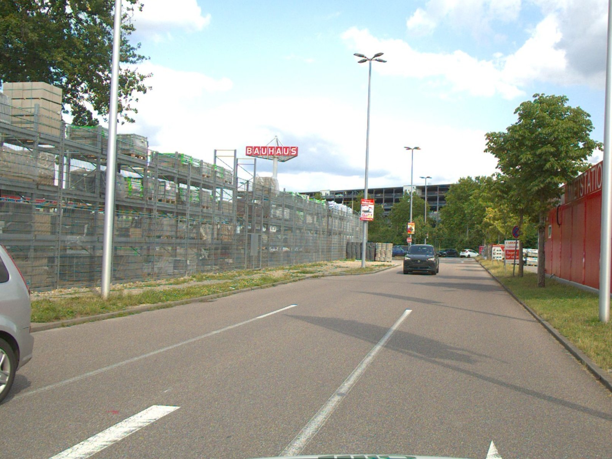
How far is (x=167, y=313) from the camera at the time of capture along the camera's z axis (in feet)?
45.1

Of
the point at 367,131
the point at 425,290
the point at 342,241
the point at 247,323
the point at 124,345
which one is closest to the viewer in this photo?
the point at 124,345

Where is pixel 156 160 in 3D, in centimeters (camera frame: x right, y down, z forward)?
(-499, -221, 2089)

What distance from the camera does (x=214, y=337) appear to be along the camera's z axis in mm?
10081

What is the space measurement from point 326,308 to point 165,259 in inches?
397

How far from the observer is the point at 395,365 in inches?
316

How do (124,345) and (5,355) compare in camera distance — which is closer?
(5,355)

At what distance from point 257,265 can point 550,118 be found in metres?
16.1

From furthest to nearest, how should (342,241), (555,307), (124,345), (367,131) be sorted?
1. (342,241)
2. (367,131)
3. (555,307)
4. (124,345)

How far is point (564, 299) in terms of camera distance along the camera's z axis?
611 inches

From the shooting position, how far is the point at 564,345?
32.1ft

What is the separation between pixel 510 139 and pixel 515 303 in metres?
7.10

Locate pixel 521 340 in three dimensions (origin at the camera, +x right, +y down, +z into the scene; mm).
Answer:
(3615, 1780, 10216)

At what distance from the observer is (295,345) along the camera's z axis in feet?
31.0

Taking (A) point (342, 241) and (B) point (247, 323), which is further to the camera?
(A) point (342, 241)

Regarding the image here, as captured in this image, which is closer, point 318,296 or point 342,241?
point 318,296

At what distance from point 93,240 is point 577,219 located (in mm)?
15456

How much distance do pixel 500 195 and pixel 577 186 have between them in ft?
23.7

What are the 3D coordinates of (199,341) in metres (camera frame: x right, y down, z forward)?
(-1.66, 1.66, 9.74)

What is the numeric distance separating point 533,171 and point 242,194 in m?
13.4

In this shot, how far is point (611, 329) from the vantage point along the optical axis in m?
10.6

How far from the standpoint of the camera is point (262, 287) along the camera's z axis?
2180 centimetres

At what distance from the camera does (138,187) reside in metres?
21.1
